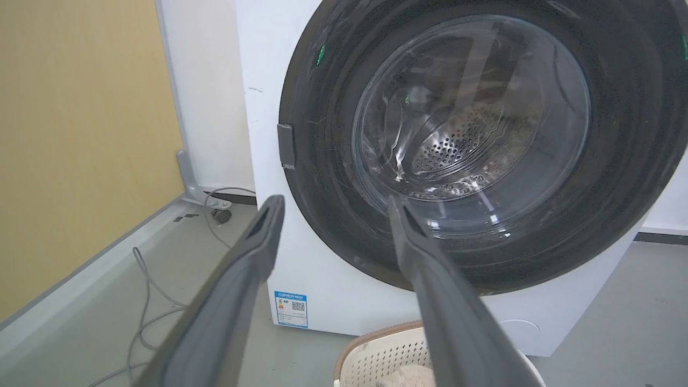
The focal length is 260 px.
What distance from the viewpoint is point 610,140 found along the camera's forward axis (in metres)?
0.304

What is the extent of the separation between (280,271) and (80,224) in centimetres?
59.3

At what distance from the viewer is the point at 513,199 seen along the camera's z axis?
1.334 ft

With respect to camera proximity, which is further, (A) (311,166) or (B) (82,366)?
(B) (82,366)

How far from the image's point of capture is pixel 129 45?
0.724m

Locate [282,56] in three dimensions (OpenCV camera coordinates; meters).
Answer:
(-0.076, -0.167, 0.334)

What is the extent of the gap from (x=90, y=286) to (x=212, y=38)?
32.58 inches

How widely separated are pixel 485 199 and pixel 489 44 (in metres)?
0.231

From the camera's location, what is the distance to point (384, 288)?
1.624 feet

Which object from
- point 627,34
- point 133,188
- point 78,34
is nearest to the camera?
point 627,34

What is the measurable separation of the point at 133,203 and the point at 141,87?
36.4 cm

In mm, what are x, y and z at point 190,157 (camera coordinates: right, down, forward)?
(-607, -119, 1049)

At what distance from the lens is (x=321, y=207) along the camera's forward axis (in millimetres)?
398

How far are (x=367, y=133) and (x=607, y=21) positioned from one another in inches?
11.33

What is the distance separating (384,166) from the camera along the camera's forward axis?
427 mm

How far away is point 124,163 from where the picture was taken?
775 mm

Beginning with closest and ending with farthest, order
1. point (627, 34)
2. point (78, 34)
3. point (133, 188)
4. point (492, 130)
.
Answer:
point (627, 34) → point (492, 130) → point (78, 34) → point (133, 188)

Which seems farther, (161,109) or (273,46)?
(161,109)

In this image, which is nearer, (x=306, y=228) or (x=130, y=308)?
(x=306, y=228)

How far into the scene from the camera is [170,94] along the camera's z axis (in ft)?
2.959

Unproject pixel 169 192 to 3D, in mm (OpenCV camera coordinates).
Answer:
(-636, 19, 963)

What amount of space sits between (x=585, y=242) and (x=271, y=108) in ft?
1.570

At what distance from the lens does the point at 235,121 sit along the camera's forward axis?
96.0 cm
